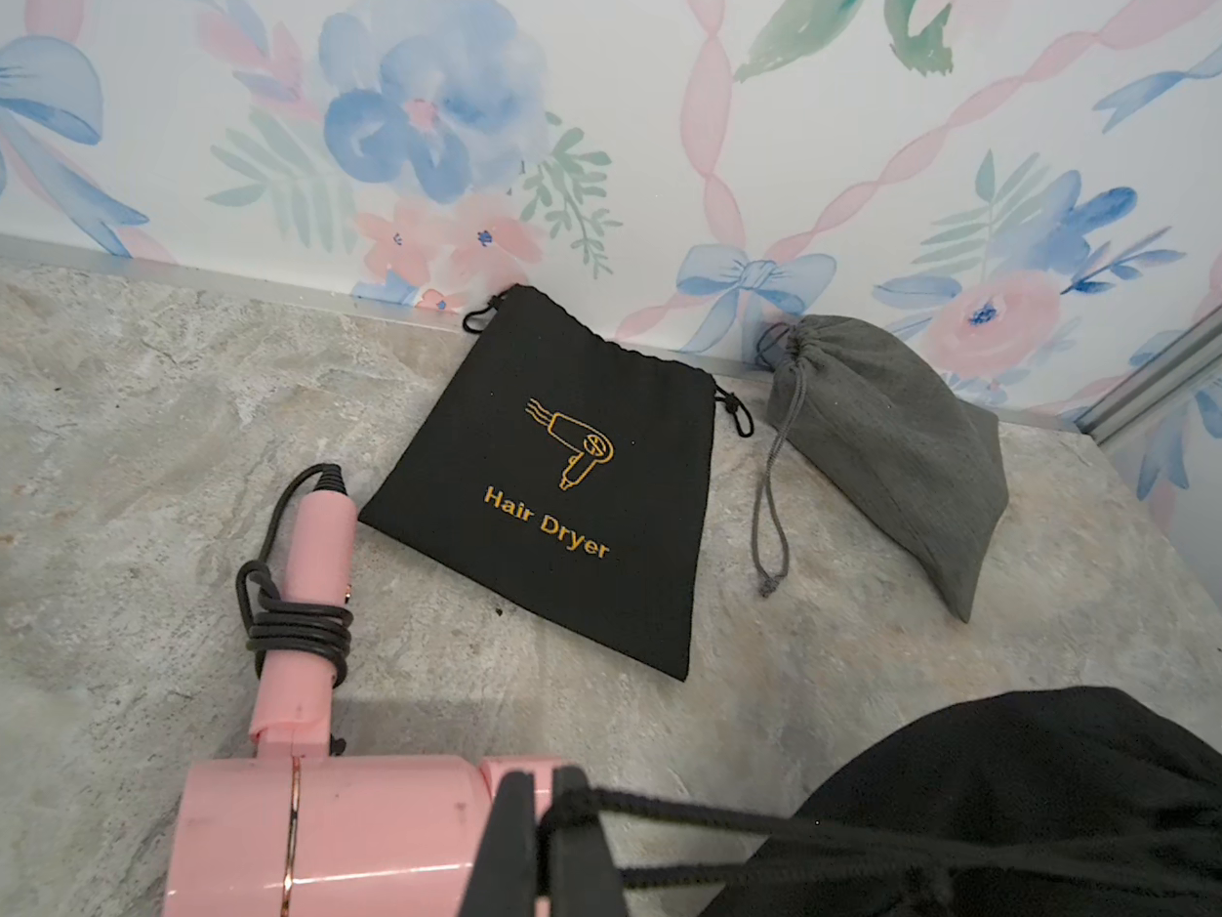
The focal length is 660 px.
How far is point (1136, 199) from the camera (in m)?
0.56
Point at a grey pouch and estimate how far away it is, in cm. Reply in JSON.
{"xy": [862, 406], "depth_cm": 48.2}
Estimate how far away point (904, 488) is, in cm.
48.9
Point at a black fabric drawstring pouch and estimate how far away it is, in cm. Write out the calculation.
Location: (544, 488)
Endpoints: (437, 403), (701, 532)
Apparent size = √((701 - 437)² + (532 - 403)²) = 294 px
Actual size ≈ 20.2 cm
Depth = focal length · actual size / apparent size = 660 · 20.2 / 294 = 45.3 cm
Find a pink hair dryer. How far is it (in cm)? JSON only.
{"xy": [322, 854], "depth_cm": 23.8}
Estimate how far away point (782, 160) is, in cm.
49.8
